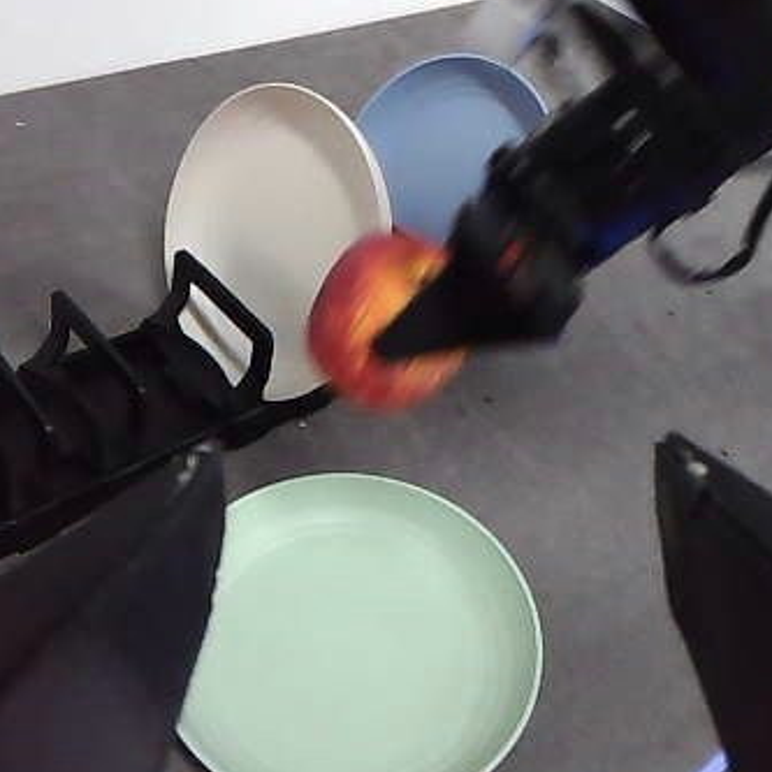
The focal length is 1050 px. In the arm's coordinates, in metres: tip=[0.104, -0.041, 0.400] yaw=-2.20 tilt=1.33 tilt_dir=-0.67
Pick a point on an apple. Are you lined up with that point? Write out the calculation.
Apple: at (381, 272)
Spot straight below the gripper: below the image
Offset right in the image ≈ 0.001 m
Offset up in the image ≈ 0.275 m
Image right, in the arm's axes = (cos(yaw), sin(yaw)) = (cos(-2.20), sin(-2.20)) = (-0.589, -0.808)
Image up, in the arm's axes = (-sin(yaw), cos(yaw)) = (0.808, -0.589)
Move = offset right * image right + offset up * image up = 0.001 * (-0.589, -0.808) + 0.275 * (0.808, -0.589) = (0.222, -0.163) m
New position = tip + move = (0.104, -0.041) + (0.222, -0.163) = (0.326, -0.204) m
Distance to move = sqrt(0.222^2 + (-0.163)^2) = 0.275 m
Lined up (within 0.02 m)? 0.275 >= 0.02, so no
